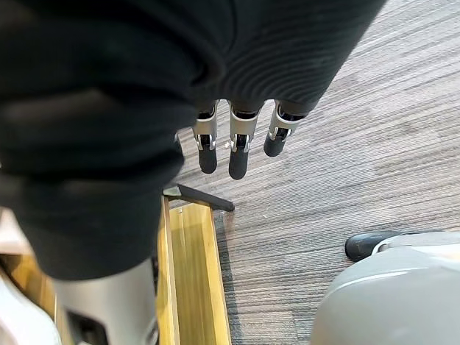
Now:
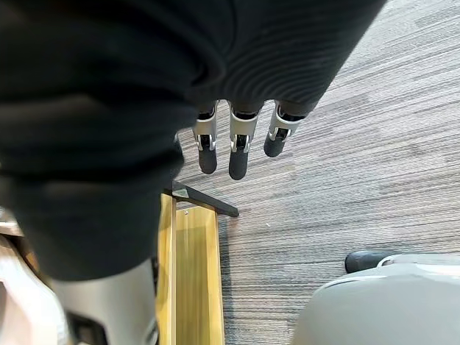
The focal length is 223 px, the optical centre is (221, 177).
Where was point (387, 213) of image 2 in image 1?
[384, 194]
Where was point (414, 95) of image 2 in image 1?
[403, 72]
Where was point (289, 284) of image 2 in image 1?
[291, 274]
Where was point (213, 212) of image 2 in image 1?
[207, 208]
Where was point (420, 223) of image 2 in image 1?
[418, 202]
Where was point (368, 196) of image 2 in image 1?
[363, 178]
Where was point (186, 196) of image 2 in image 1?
[178, 194]
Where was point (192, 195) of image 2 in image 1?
[185, 192]
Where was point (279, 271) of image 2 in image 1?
[279, 261]
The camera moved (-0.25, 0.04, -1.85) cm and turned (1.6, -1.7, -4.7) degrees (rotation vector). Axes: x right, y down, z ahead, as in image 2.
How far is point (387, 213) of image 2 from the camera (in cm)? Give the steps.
Match in image 1: (384, 194)
Lens distortion: small
Without the rotation = (384, 194) rotated by (-1.6, 1.7, 4.7) degrees = (393, 215)
Shift in x = 393 - 387 = 6 px, too small to triangulate
Estimated depth: about 48.9 cm
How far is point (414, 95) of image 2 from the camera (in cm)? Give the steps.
Match in image 1: (403, 72)
Lens distortion: small
Without the rotation = (403, 72) rotated by (-1.6, 1.7, 4.7) degrees = (420, 93)
Shift in x = 420 - 414 = 6 px, too small to triangulate
Estimated depth: about 52.4 cm
